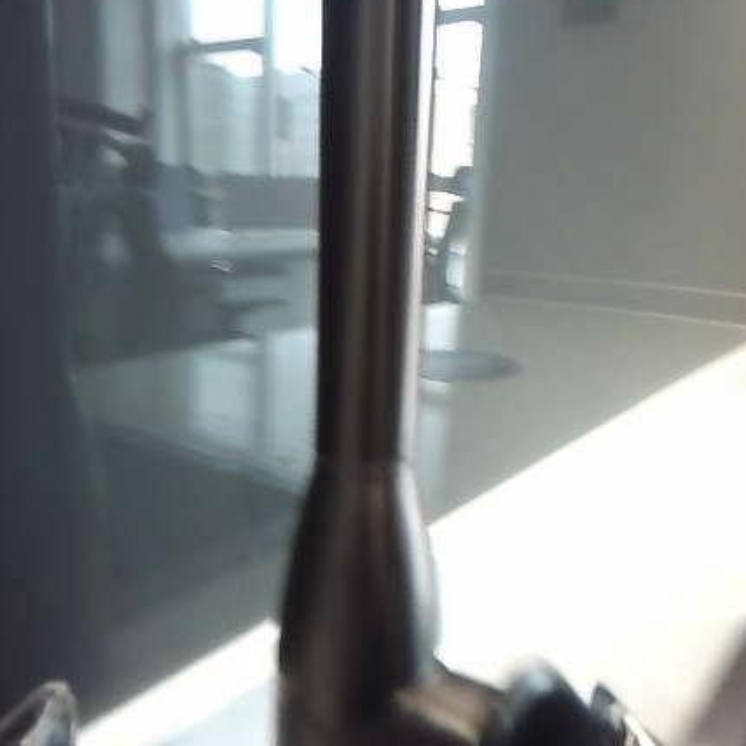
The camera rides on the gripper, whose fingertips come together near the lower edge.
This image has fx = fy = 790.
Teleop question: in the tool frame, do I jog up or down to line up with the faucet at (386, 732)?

Down.

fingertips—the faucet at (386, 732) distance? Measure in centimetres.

8.9 centimetres.

